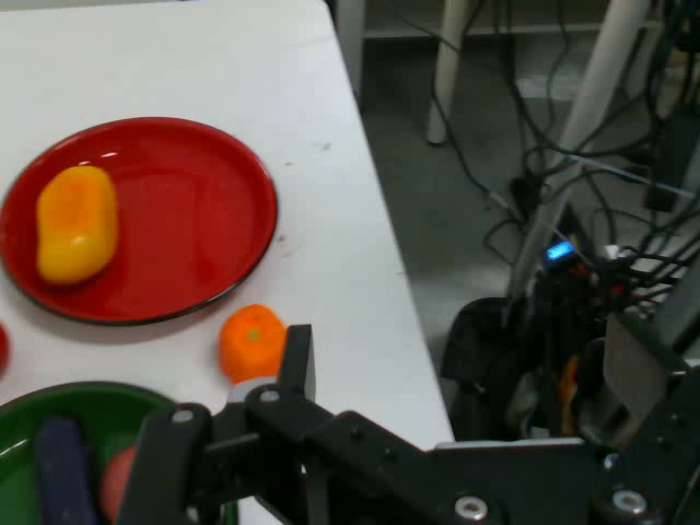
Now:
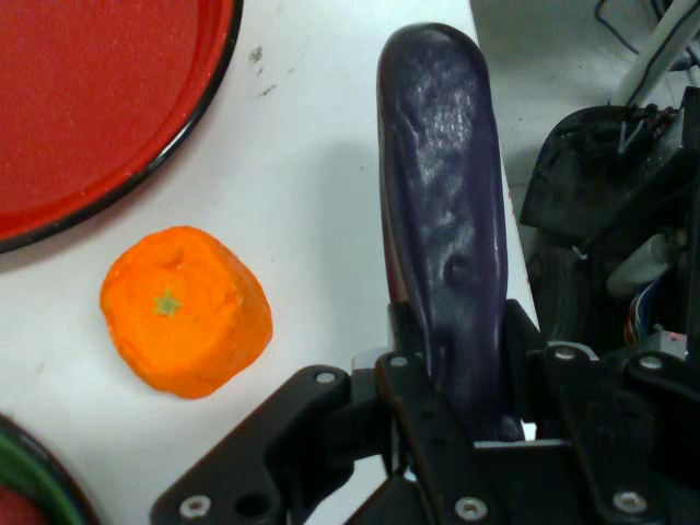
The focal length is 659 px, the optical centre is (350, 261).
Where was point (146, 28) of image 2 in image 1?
[226, 225]
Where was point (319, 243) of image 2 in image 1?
[317, 325]
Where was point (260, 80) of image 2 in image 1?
[284, 249]
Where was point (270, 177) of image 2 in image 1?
[291, 294]
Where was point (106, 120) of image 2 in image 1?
[207, 267]
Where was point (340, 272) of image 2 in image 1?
[328, 338]
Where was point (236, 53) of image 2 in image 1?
[271, 237]
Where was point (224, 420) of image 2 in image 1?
hidden
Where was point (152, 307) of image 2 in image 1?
[246, 336]
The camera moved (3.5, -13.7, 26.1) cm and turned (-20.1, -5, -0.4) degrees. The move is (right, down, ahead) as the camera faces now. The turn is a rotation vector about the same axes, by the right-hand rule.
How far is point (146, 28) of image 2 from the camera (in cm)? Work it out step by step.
Match in image 1: (226, 225)
Lens distortion: small
With the camera's turn undone = (226, 225) rotated by (20.1, 5, 0.4) degrees = (278, -21)
Disparity in x = 278 - 146 = 132 px
Pixels from centre = 278 - 350 = -72 px
Depth = (focal length * move right - pixels from centre * move ahead) / disparity = (659 * 3.5 - (-72) * 26.1) / 132 = (2306.5 - (-1879.2)) / 132 = 4185.7 / 132 = 31.7 cm
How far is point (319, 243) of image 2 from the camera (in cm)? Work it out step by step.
Match in image 1: (317, 325)
Lens distortion: small
With the camera's turn undone = (317, 325) rotated by (20.1, 5, 0.4) degrees = (375, 90)
Disparity in y = 90 - 243 = -153 px
Pixels from centre = 90 - 261 = -171 px
Depth = (focal length * move down - pixels from centre * move ahead) / disparity = (659 * (-13.7) - (-171) * 26.1) / (-153) = (-9028.3 - (-4463.1)) / (-153) = -4565.2 / (-153) = 29.8 cm
